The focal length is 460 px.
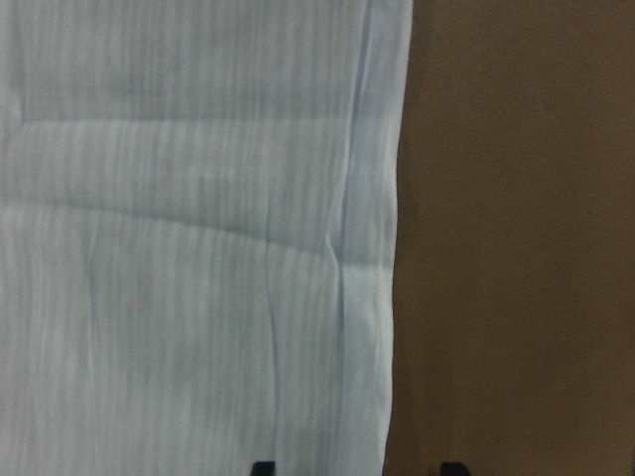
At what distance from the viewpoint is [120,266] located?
0.15 m

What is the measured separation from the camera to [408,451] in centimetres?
15.3

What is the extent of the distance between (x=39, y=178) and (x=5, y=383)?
7.1 cm

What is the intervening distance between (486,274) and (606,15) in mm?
90

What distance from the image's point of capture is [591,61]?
14.4 cm

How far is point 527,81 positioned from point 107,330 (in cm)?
15.9

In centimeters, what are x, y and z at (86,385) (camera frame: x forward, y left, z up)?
(15.6, 7.9, -5.1)

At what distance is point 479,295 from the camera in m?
0.15

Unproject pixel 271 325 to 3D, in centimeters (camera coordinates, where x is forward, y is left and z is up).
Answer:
(15.0, 1.5, -2.9)

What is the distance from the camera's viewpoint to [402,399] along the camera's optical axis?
6.01 inches

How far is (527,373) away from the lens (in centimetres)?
15.1

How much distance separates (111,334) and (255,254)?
0.184 feet

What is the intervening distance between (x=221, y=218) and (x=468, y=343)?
0.09m

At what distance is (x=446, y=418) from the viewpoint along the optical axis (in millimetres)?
152

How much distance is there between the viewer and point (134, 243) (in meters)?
0.15

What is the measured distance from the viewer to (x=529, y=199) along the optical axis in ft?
0.48

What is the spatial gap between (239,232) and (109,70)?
67 mm

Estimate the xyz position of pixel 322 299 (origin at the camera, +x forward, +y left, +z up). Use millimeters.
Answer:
(146, -1, -20)
